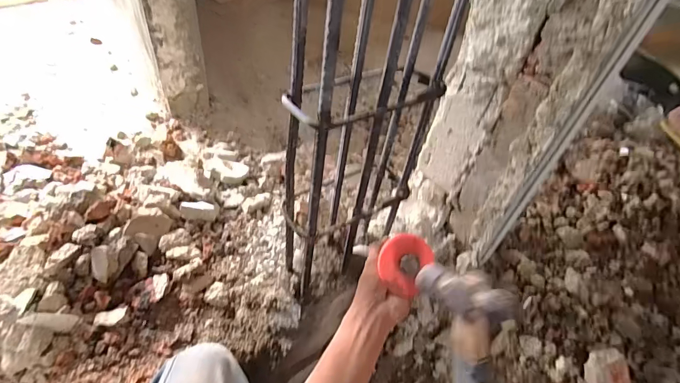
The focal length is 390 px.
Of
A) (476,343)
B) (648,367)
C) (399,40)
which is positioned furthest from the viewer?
(648,367)

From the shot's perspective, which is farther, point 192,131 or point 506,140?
point 192,131

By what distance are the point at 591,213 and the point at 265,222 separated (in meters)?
0.78

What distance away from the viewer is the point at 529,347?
0.86 meters

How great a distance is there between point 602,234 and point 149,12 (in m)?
1.31

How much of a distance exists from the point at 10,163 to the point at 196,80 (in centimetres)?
59.1

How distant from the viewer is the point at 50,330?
64.1 cm

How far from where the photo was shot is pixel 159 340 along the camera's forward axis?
27.67 inches

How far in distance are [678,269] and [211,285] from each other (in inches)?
39.72

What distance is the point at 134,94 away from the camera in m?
1.40

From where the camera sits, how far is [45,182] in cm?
104.0

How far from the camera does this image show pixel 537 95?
0.58m

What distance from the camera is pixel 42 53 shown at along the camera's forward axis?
1.53 metres

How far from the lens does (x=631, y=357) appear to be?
0.85 metres

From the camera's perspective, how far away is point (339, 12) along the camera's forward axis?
29.6 centimetres

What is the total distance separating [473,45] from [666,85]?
4.896ft

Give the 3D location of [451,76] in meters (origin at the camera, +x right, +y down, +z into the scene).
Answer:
(0.200, -0.208, 0.712)

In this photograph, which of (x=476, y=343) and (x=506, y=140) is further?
(x=506, y=140)

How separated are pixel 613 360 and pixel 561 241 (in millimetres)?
262

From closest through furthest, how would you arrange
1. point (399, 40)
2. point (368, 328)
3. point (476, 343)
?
1. point (399, 40)
2. point (476, 343)
3. point (368, 328)

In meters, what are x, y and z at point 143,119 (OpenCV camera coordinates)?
(-0.689, -0.252, 1.306)

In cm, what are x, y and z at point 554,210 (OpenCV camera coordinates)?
(52.7, 4.7, 99.4)
